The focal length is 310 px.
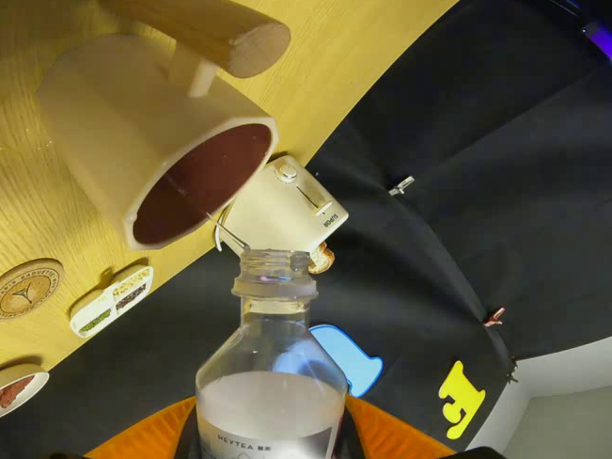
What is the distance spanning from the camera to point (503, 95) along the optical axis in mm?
766

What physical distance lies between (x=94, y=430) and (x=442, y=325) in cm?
121.2

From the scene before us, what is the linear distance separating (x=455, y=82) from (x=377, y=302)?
2.958 ft

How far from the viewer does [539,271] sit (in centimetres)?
102.7

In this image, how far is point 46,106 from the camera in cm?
9.9

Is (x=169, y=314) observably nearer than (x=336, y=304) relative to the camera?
Yes

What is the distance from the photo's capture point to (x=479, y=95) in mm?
814

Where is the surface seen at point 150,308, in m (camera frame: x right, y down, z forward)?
(-0.361, 0.205, 0.631)

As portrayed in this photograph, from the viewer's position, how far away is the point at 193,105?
96 mm

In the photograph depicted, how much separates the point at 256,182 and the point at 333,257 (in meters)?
0.232

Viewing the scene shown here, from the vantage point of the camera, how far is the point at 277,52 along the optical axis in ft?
0.267

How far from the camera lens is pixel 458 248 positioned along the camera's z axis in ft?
3.916

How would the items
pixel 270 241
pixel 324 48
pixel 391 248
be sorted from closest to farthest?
1. pixel 324 48
2. pixel 270 241
3. pixel 391 248

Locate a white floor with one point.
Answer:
(604,426)

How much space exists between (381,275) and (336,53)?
85.3cm

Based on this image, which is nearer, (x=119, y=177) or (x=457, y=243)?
(x=119, y=177)

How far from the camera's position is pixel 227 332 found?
2.280 feet

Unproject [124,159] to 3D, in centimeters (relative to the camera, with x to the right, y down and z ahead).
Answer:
(-5.9, -2.9, 8.8)
